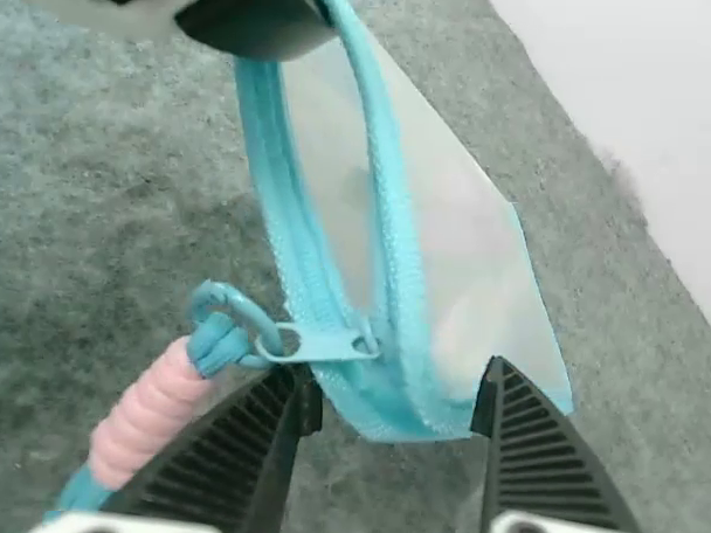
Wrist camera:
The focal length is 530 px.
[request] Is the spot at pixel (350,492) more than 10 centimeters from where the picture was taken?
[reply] Yes
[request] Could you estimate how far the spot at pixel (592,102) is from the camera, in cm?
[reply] 45 centimeters
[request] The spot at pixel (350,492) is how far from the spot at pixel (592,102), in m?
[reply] 0.40 meters
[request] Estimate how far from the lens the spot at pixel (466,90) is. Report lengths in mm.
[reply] 373 millimeters
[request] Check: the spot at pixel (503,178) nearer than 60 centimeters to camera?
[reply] Yes
